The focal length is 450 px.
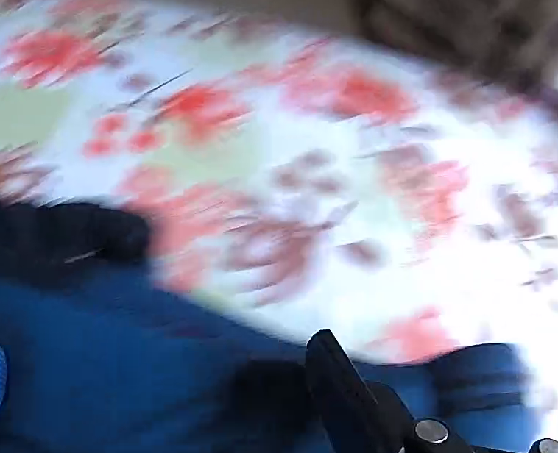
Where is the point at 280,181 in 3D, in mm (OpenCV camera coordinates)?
(1, -24, 239)

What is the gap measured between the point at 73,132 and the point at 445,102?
0.920ft

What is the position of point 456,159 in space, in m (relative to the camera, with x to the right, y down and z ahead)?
(0.125, -0.045, 0.297)

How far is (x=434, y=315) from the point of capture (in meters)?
0.209

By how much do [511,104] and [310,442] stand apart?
38.2cm

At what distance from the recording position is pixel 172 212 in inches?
8.17

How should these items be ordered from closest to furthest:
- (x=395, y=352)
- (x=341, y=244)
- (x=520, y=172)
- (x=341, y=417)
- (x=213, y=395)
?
(x=341, y=417) < (x=213, y=395) < (x=395, y=352) < (x=341, y=244) < (x=520, y=172)

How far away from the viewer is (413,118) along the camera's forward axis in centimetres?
31.4

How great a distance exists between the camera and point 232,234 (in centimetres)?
20.8

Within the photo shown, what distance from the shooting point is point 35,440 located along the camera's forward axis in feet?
0.335

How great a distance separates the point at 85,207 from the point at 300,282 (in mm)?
98

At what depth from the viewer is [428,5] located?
67.7 centimetres

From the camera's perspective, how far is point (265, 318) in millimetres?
186

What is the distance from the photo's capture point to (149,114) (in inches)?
9.71

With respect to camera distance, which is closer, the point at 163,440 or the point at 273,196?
the point at 163,440

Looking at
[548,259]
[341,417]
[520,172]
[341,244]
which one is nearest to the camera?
[341,417]

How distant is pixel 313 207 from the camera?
0.233m

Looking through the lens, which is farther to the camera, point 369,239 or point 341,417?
point 369,239

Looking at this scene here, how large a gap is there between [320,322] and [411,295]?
0.051 m

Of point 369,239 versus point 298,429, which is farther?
point 369,239

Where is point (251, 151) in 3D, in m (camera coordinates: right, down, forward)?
(-0.015, -0.041, 0.247)

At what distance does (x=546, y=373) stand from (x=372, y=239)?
0.407 ft

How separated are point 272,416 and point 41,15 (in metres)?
0.333
